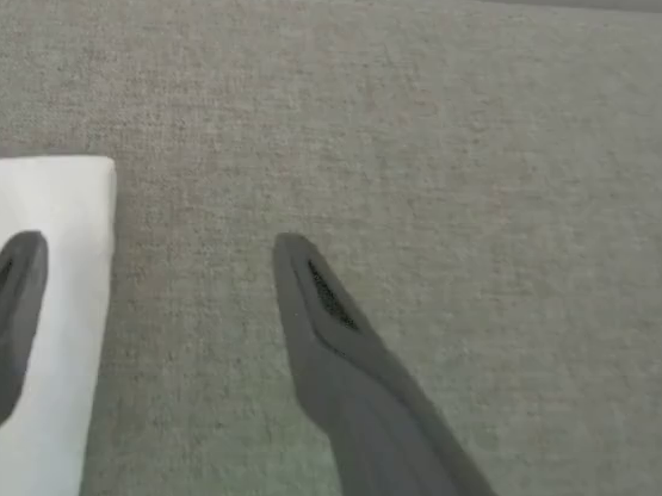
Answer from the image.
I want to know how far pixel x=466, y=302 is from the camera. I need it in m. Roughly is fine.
Approximately 0.16 meters.
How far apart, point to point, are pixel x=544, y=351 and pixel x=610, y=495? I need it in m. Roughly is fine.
Just about 0.03 meters.
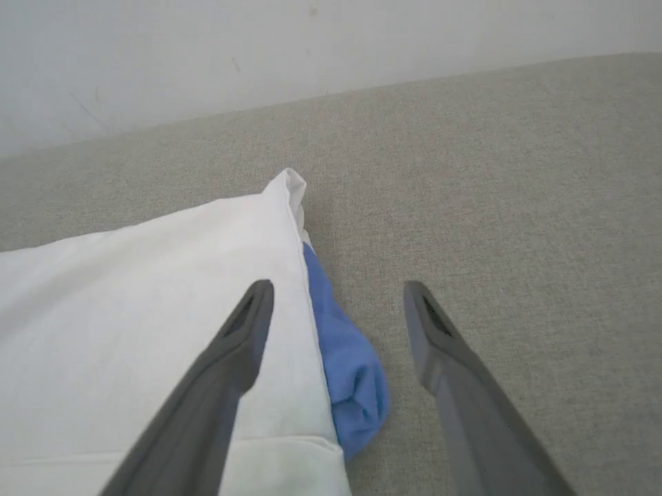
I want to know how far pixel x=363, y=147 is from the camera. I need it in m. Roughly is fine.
Approximately 0.29 meters.
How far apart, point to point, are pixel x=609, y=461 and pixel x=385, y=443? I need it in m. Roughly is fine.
Just about 0.10 meters.
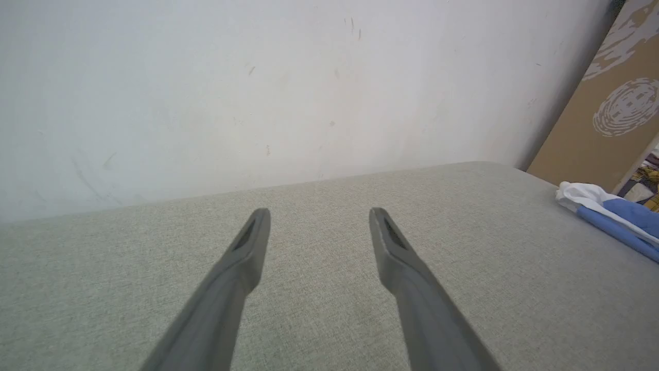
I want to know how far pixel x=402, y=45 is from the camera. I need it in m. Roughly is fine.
Approximately 0.45 meters.
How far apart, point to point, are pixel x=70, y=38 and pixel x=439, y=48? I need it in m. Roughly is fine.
Just about 0.57 meters.
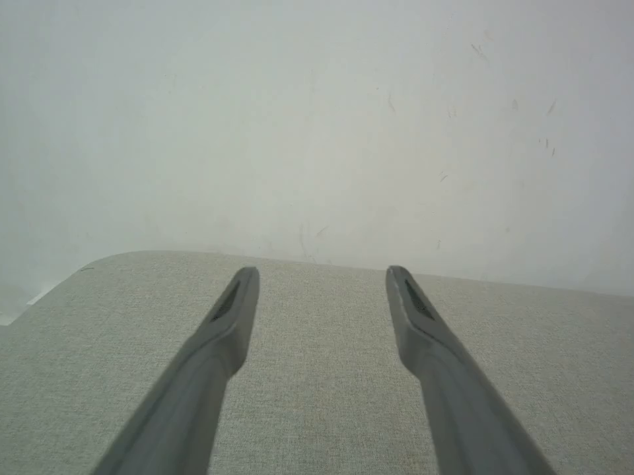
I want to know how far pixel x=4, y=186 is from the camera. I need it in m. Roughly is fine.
Approximately 0.58 meters.
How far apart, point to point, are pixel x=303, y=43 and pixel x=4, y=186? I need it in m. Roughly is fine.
Just about 0.58 meters.
